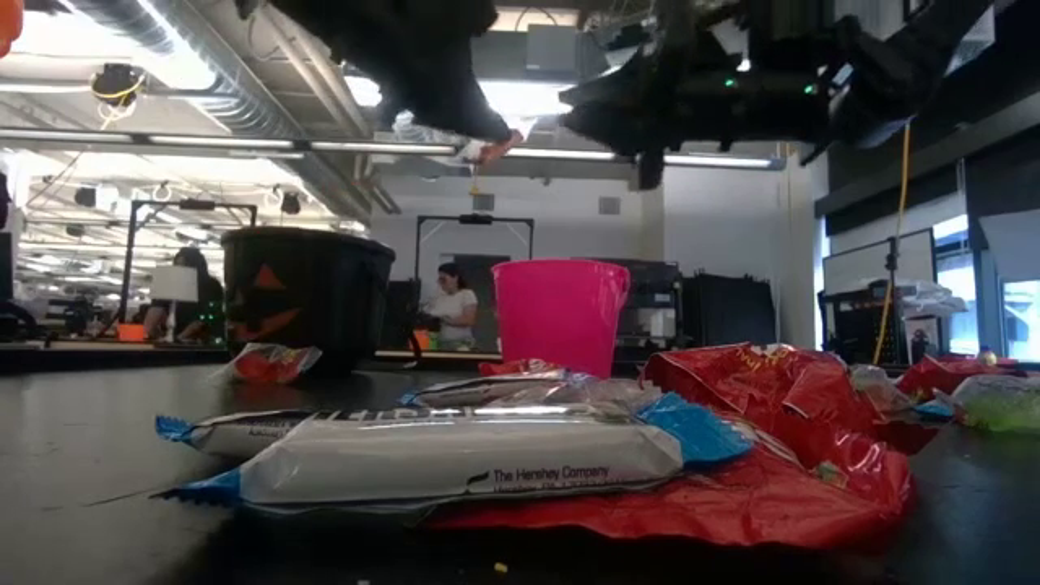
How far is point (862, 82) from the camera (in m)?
0.397
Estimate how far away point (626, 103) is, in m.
0.410
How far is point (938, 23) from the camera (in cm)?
39.8
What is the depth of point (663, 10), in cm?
36.1
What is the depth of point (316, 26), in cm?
37.4
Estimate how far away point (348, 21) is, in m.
0.369
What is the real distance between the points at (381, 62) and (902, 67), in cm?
37.5
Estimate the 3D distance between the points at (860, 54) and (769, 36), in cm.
6.6
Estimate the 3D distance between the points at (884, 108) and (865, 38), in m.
0.052
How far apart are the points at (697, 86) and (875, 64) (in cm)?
12.3
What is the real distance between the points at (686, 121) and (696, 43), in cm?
7.3
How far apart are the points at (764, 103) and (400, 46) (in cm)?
27.8
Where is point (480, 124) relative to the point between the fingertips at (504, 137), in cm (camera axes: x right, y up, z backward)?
-1.9, 0.4, 2.3
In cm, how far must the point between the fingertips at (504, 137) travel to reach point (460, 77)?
6.3
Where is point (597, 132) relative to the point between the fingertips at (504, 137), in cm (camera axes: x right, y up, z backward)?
8.0, 0.6, -0.6
